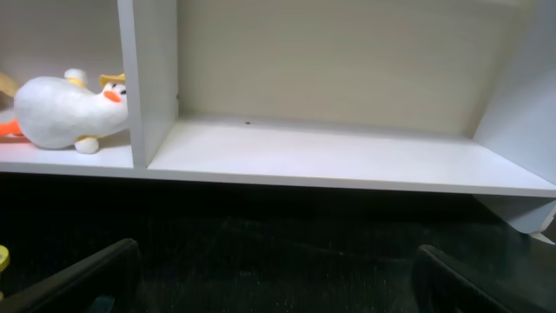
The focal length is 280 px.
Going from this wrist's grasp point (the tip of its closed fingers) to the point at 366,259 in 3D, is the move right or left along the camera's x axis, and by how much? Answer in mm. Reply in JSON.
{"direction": "right", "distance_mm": 100}

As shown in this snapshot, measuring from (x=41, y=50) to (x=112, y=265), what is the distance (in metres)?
0.50

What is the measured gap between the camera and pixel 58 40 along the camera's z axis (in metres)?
0.42

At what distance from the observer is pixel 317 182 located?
33.2cm

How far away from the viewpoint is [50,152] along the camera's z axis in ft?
0.96

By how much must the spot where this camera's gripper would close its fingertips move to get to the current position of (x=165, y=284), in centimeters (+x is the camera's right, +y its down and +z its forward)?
(-10.9, 9.1, 17.3)

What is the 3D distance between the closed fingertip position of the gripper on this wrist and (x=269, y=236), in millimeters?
251

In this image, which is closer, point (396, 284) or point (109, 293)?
point (109, 293)

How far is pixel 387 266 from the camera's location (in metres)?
0.32

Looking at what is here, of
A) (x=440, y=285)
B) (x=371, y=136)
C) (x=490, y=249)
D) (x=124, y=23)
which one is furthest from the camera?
(x=371, y=136)

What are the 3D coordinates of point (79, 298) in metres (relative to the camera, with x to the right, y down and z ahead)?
(-0.049, 0.034, 0.069)

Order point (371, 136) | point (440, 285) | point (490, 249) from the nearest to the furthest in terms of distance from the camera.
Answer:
point (440, 285), point (490, 249), point (371, 136)

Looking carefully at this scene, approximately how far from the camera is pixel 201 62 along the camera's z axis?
0.45 meters

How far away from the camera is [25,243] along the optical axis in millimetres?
294

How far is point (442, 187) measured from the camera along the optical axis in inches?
14.19

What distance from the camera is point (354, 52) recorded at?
460 millimetres

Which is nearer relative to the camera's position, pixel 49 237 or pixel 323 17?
pixel 49 237

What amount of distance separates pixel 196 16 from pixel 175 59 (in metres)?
0.07

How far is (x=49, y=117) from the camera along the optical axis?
0.28 meters

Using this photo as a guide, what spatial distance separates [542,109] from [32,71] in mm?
761

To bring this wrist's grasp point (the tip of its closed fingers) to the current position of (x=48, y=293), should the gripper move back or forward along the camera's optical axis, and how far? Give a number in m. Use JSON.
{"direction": "back", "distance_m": 0.037}

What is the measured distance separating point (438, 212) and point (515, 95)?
0.24 metres

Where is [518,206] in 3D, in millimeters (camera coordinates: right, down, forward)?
(341, 67, 400)

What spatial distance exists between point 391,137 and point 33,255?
0.49 metres

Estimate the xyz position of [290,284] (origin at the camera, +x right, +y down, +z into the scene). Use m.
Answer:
(0.012, 0.126, 0.285)

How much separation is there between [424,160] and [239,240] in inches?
11.31

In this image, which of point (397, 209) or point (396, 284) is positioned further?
point (397, 209)
